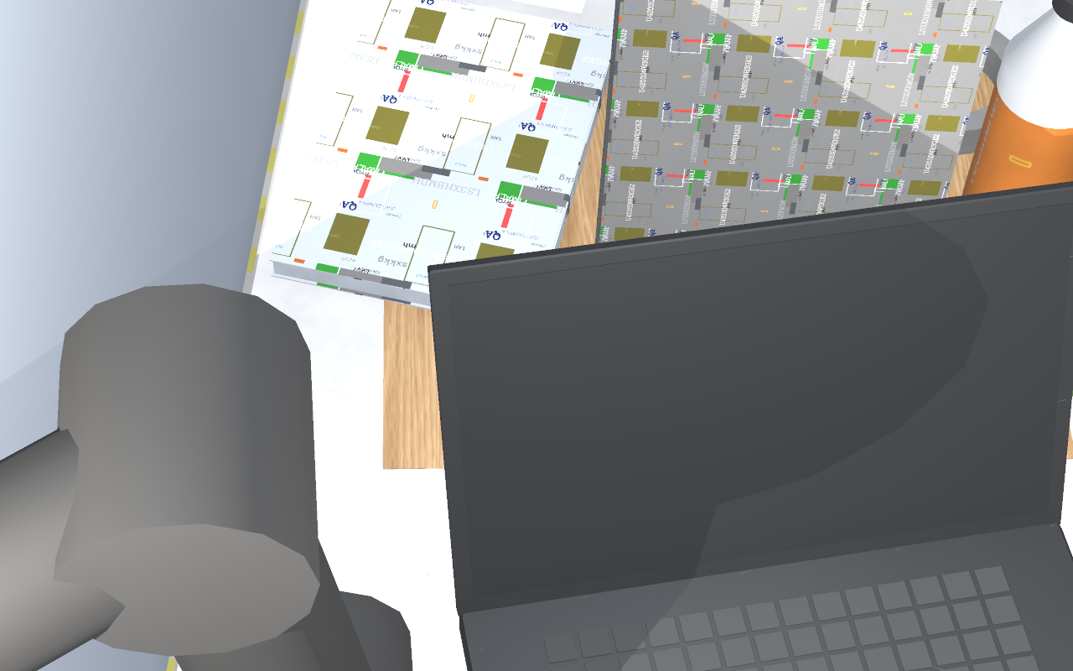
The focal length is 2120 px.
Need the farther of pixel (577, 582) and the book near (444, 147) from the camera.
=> My answer is the book near (444, 147).
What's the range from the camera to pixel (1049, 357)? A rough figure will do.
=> 116 centimetres, roughly.
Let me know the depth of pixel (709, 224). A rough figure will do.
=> I'd estimate 122 centimetres.
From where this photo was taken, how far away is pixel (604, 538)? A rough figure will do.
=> The depth is 116 centimetres.
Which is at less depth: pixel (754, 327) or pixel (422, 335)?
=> Closer: pixel (754, 327)
